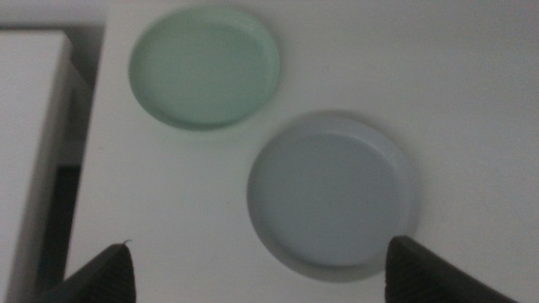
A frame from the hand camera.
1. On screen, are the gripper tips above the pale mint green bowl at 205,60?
no
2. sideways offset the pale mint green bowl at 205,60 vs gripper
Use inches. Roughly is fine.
left 2 inches
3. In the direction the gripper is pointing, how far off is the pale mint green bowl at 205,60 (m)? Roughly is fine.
0.44 metres
